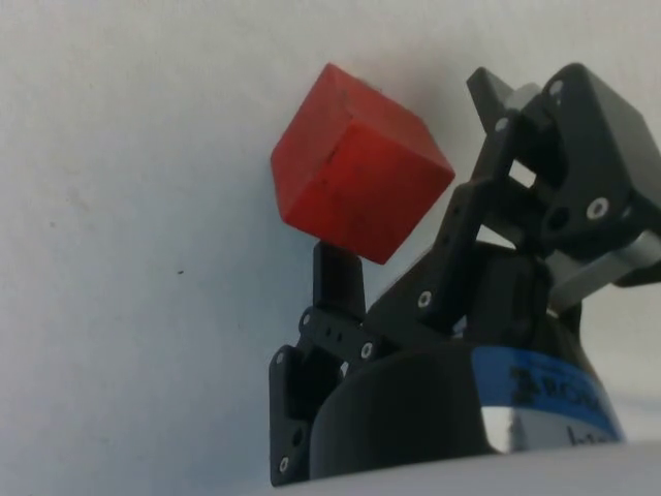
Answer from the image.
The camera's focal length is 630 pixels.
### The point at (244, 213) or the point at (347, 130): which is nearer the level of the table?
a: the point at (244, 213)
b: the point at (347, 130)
a

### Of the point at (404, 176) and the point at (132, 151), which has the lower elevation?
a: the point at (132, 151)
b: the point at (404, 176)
a

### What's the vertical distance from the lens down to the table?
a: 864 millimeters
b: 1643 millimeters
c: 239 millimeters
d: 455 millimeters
c

